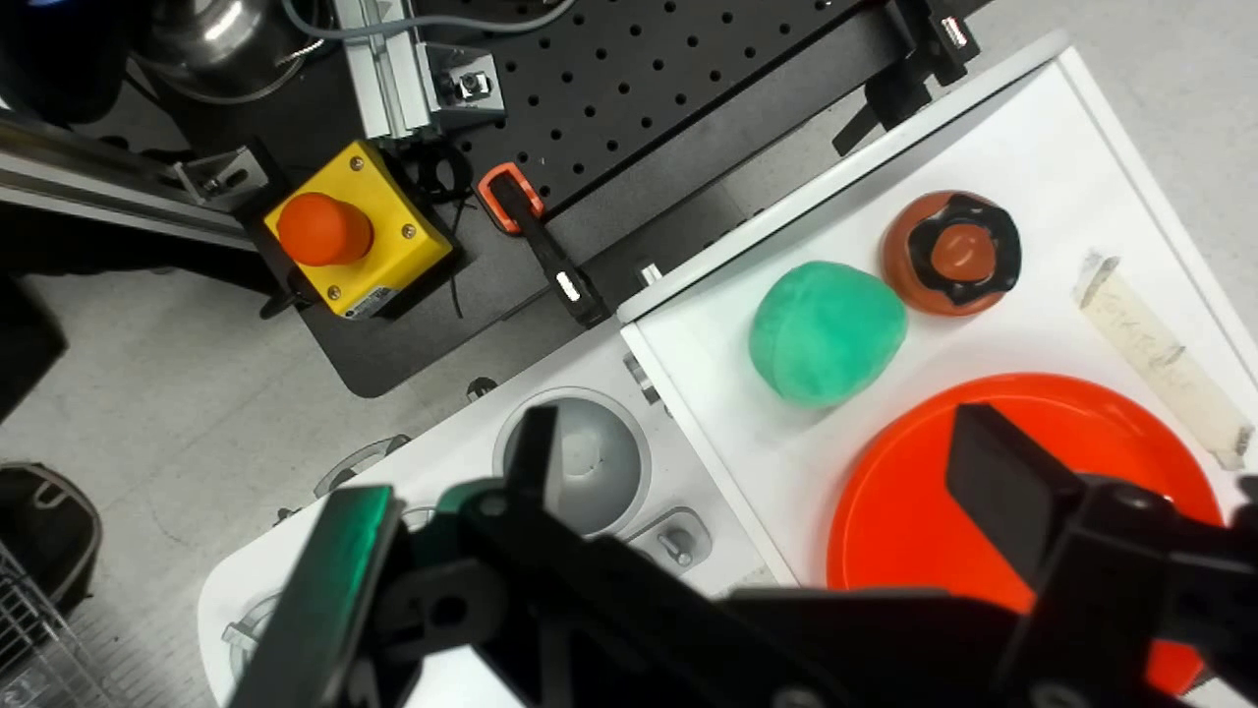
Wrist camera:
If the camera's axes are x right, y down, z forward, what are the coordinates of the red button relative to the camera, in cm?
(-15.5, -6.3, 36.7)
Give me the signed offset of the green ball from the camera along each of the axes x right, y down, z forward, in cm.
(8.3, -0.9, 29.8)
